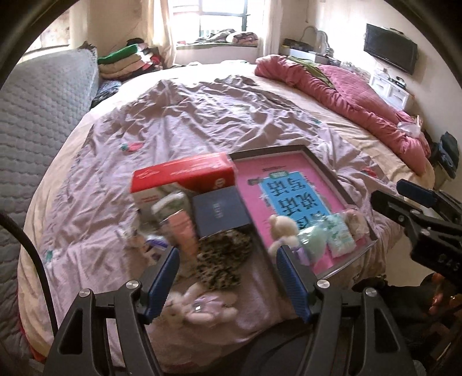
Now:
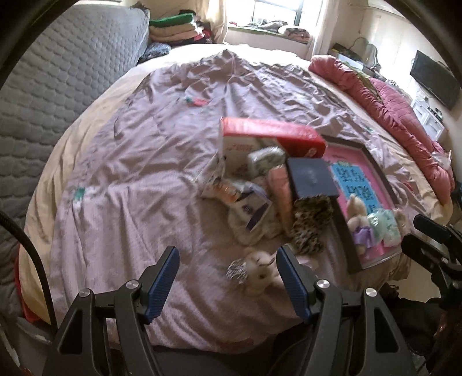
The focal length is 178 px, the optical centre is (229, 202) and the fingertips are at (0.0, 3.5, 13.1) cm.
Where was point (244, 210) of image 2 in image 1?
[153, 258]
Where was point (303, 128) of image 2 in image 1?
[210, 159]
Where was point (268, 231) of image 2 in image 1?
[182, 271]
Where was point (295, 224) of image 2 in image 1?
[198, 265]
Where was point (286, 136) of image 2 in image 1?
[187, 176]
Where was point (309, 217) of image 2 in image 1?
[214, 255]
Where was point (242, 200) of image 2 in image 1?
[151, 250]
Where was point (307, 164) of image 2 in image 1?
[215, 197]
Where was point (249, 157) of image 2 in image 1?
[152, 209]
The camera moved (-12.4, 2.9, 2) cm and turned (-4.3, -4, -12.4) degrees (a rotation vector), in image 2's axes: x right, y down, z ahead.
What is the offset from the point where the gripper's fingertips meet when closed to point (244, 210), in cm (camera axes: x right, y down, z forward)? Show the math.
Same point in image 1: (153, 258)
Lens distortion: too large to triangulate
Estimated depth ≈ 22.2 cm
Right of the camera = (x - centre x) * depth / focal length = (244 - 229) * 22.2 / 178 = 1.9 cm
Down from the camera = (y - centre y) * depth / focal length = (210 - 202) * 22.2 / 178 = 1.0 cm
From the fingertips = (right, down, depth) - fingertips = (1.9, 1.0, 22.2) - (0.0, 3.5, 13.1) = (1.9, -2.5, 9.1) cm
Would closing now pinch that exact spot? no
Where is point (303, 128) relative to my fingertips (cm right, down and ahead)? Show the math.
Same point in image 1: (210, 159)
Lens distortion: too large to triangulate
Estimated depth ≈ 27.9 cm
Right of the camera ≈ 13.4 cm
Down from the camera ≈ -13.2 cm
From the fingertips = (right, down, depth) - fingertips = (13.4, -13.2, 27.9) - (0.0, 3.5, 13.1) = (13.4, -16.7, 14.8) cm
Would closing now pinch that exact spot? no
